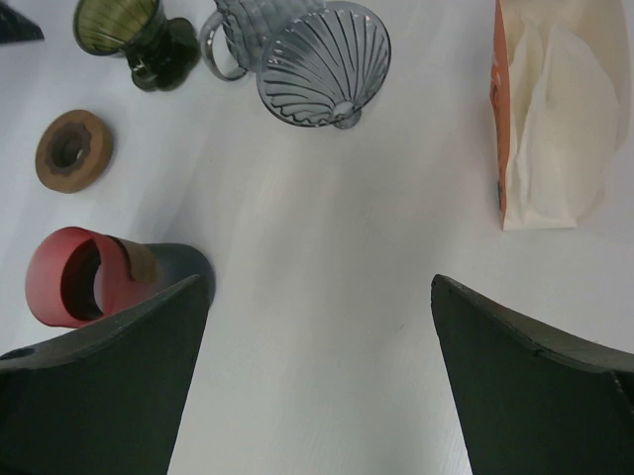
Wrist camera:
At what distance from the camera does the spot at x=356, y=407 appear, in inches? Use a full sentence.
Measured from the camera, the spot at x=356, y=407 is 12.7 inches away.
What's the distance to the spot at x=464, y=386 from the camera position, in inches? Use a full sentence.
From the viewpoint of this photo, the spot at x=464, y=386 is 4.6 inches away.
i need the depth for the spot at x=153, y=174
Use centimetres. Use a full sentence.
The distance between the lens and the spot at x=153, y=174 is 43.0 centimetres.
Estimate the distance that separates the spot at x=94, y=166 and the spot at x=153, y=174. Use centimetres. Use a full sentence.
From the spot at x=94, y=166 to the spot at x=153, y=174 it is 6.5 centimetres.
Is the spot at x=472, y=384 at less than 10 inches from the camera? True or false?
true
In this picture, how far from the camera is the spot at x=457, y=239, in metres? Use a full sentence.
The distance from the camera to the spot at x=457, y=239 is 0.327 metres.
